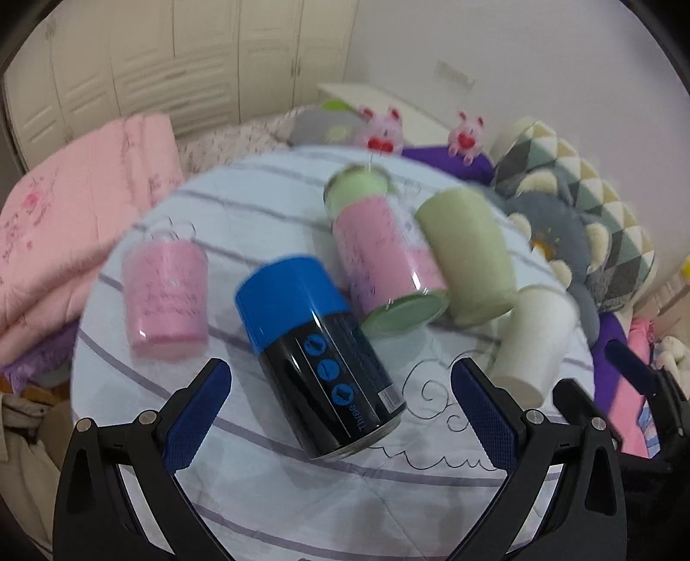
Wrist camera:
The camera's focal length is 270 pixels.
**Camera distance of the striped cloth at (x=302, y=509) in millimetres?**
Looking through the camera, the striped cloth at (x=302, y=509) is about 121 millimeters away.

**Compute the norm of the vector from the striped cloth at (x=302, y=509) to the small pink cup at (x=166, y=296). (Unit: millimetres)**
The striped cloth at (x=302, y=509) and the small pink cup at (x=166, y=296) are 157 millimeters apart.

**The blue cap at (x=291, y=298) — how long is it in millimetres?**
The longest visible dimension of the blue cap at (x=291, y=298) is 57 millimeters.

